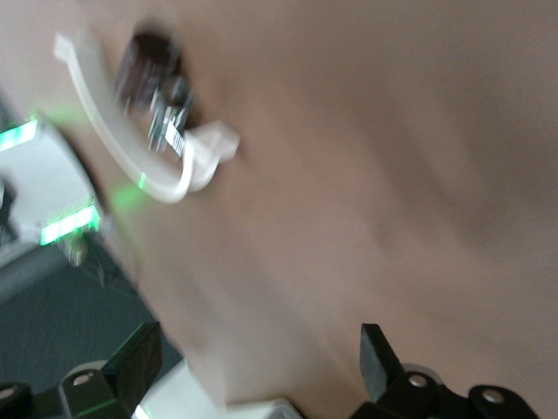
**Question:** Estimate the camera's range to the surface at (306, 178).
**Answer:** about 18.9 cm

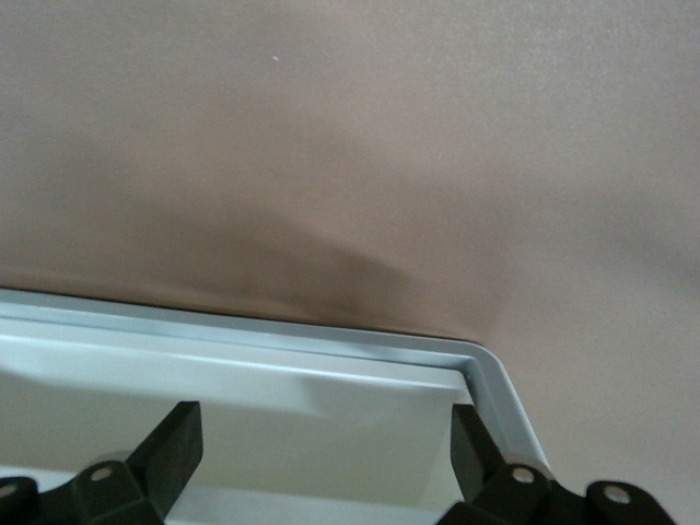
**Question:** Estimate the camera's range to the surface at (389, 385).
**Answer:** about 18.9 cm

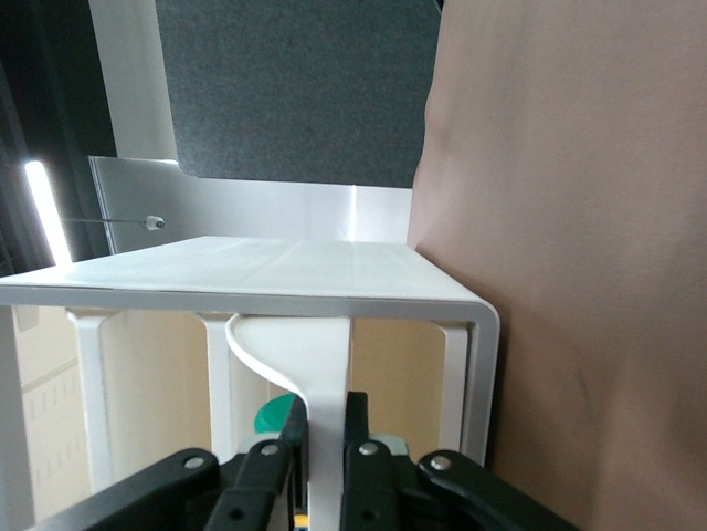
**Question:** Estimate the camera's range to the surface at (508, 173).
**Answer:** about 25.1 cm

